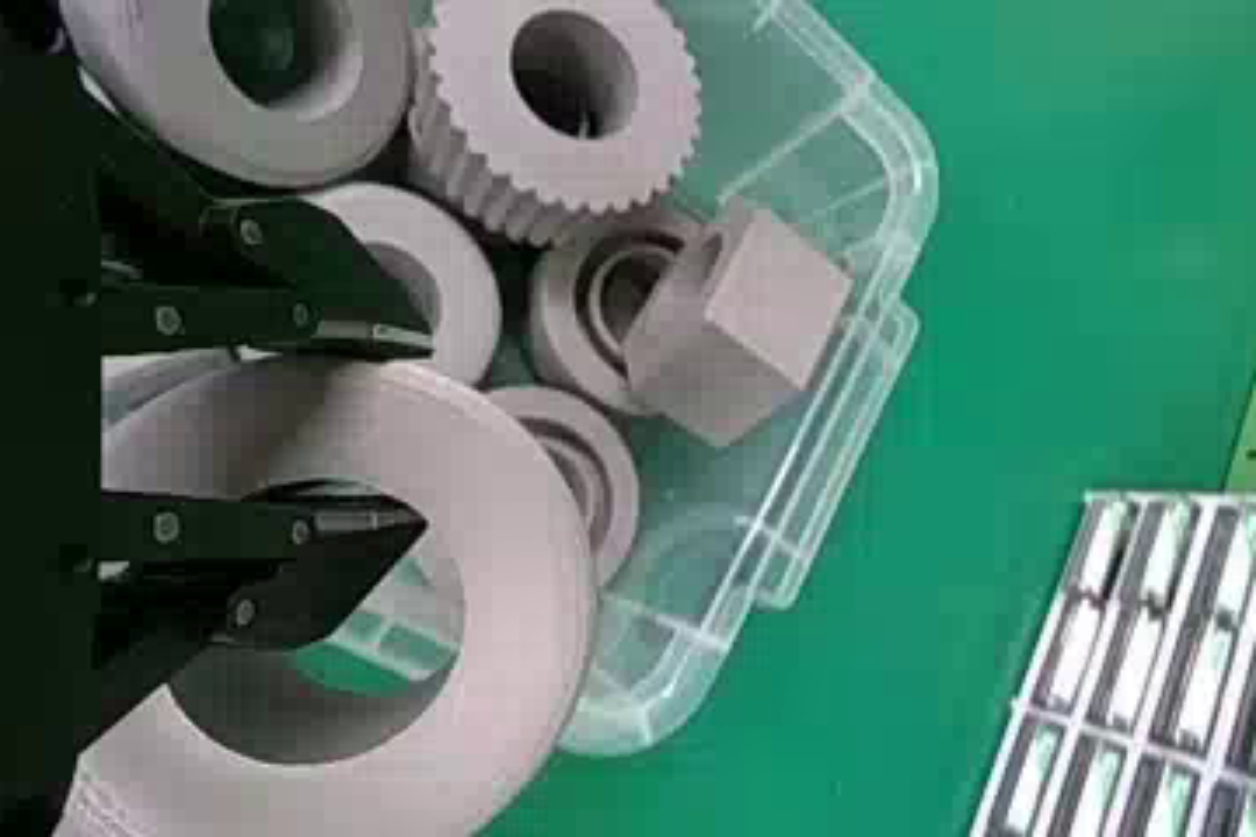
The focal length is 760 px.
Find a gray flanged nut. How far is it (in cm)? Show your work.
Location: (730, 333)
Edges: (667, 416), (804, 244)
Size in pixels = √((804 − 667)² + (416 − 244)²) = 220 px
Actual size ≈ 8.5 cm
Distance from the camera = focal length × actual size / size in pixels = 760 × 8.5 / 220 = 29.4 cm
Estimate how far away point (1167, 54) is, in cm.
64.2
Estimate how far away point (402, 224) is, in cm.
29.8
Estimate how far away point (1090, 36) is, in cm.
59.5
